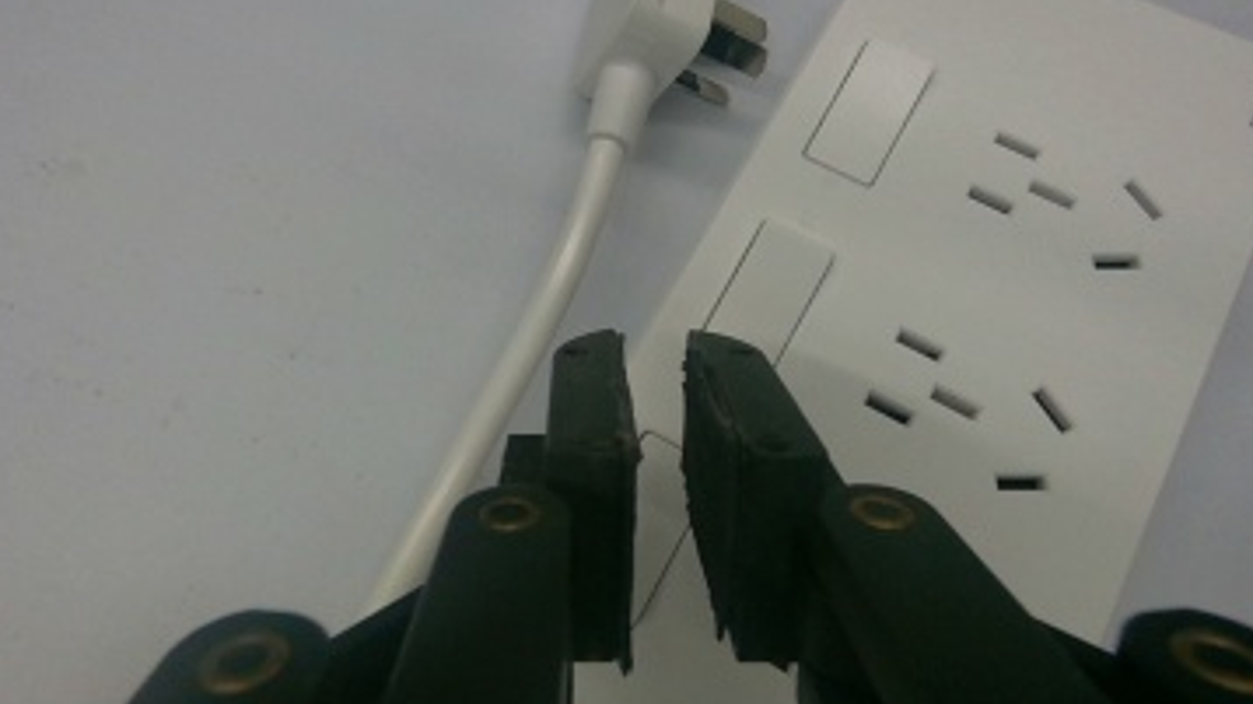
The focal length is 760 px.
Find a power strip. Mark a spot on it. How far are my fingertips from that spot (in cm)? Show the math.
Where the fingertips would meet: at (646, 393), depth: about 11.2 cm
Power strip: at (978, 250), depth: about 13.3 cm
Forward = object depth - fingertip depth = 13.3 - 11.2 = 2.1 cm
Right of the fingertips: about 6.0 cm
Down from the fingertips: about -2.4 cm
Straight-line distance = sqrt(forward^2 + right^2 + down^2) = sqrt(2.1^2 + 6.0^2 + (-2.4)^2) = 6.8 cm
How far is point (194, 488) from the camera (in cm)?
15.3
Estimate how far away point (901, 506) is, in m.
0.072
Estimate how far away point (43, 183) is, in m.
0.175
